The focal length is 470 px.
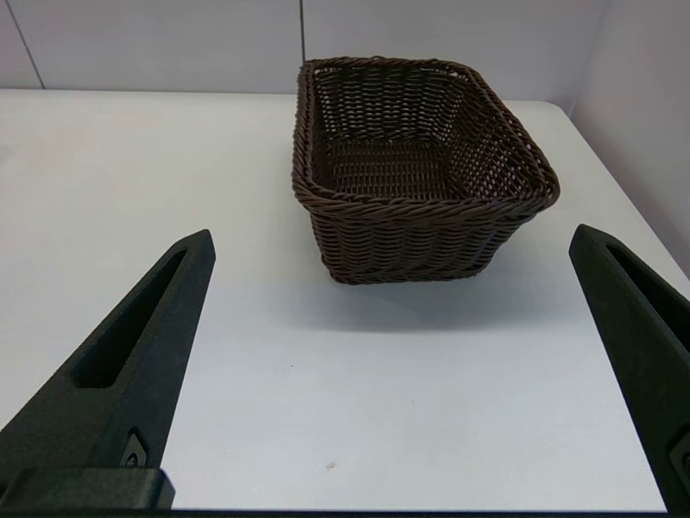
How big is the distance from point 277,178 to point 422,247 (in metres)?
0.231

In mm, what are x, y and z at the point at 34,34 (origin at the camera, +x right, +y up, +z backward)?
(-447, 324, -669)

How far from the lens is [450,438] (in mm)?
284

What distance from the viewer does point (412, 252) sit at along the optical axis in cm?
35.9

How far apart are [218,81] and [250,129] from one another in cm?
14.7

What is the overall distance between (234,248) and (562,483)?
31.1 centimetres

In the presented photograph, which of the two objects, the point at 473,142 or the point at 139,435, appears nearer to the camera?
the point at 139,435

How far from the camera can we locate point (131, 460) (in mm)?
77

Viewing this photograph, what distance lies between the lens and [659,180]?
0.499 m

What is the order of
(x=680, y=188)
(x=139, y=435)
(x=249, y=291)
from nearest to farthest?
(x=139, y=435) → (x=249, y=291) → (x=680, y=188)

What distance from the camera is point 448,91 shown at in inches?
21.14

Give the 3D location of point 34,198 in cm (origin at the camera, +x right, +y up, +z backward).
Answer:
(-32.9, 6.4, -49.1)

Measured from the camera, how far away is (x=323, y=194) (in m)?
0.318

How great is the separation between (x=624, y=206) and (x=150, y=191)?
0.505m

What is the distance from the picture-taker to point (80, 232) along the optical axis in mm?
445

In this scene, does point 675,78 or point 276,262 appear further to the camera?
point 675,78

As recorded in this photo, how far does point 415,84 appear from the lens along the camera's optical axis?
1.778 ft

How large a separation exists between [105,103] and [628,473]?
2.470ft

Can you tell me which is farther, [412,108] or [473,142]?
[412,108]

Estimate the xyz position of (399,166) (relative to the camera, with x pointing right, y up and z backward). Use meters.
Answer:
(0.064, 0.107, -0.537)

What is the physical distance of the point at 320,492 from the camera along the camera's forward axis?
0.259 meters

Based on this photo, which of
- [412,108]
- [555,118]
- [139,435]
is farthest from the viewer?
[555,118]

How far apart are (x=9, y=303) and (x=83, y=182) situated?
0.190m
